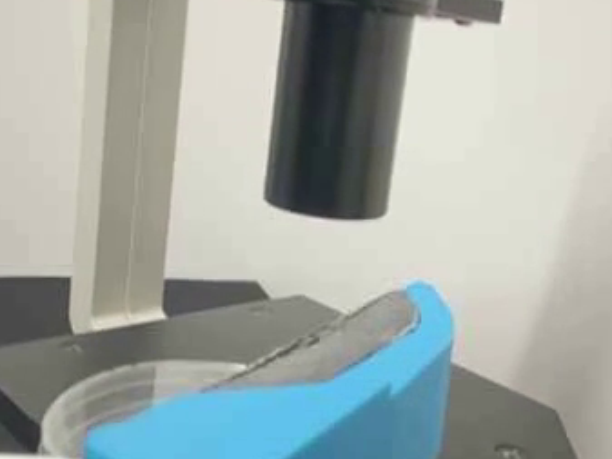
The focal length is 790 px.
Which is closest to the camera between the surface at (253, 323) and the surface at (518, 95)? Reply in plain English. The surface at (253, 323).
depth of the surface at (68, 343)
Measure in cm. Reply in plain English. About 32.7cm.
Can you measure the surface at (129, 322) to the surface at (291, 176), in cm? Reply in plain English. They're about 15.8cm apart.
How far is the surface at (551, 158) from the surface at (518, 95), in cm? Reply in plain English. It comes to 4.3cm.
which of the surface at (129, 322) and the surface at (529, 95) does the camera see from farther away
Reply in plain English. That's the surface at (529, 95).
